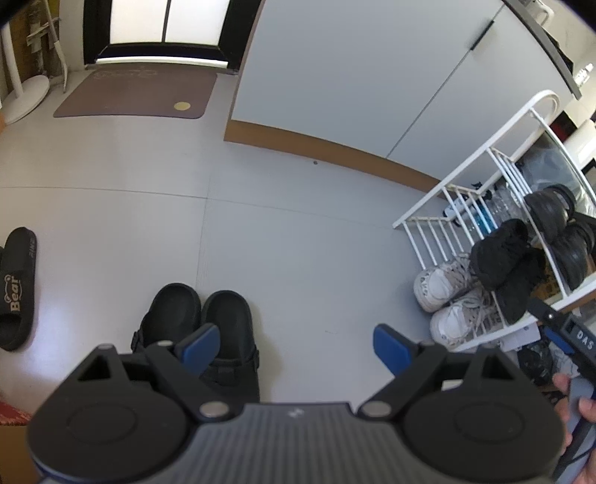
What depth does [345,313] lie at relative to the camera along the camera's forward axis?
0.613 m

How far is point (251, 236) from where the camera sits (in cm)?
62.5

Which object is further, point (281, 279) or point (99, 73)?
point (99, 73)

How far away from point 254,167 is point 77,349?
2.051 feet

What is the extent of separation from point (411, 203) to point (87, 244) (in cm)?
98.1

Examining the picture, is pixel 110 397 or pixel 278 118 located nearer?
pixel 110 397

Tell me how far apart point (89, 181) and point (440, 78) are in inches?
37.27

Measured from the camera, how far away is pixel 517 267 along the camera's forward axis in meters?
0.501

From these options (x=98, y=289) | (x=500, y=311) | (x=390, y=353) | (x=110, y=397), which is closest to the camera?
(x=110, y=397)

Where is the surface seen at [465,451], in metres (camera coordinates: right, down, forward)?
(0.036, 0.040, 0.040)

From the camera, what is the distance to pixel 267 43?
0.467 meters

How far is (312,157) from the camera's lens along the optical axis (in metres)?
0.818

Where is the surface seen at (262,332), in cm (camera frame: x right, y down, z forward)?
(-6.9, 13.7, 53.1)

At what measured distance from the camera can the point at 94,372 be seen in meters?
0.071

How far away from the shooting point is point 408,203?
901mm

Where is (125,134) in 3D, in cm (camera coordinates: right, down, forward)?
(-50.5, -37.7, 63.6)

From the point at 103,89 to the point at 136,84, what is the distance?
13.7 centimetres

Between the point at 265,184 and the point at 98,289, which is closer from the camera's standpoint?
the point at 98,289

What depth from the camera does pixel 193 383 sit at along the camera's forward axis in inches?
2.79

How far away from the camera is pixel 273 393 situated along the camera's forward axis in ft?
1.580

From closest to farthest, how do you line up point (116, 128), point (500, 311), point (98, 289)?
point (98, 289), point (500, 311), point (116, 128)

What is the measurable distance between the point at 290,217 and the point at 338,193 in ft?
0.646

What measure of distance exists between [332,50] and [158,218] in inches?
21.88
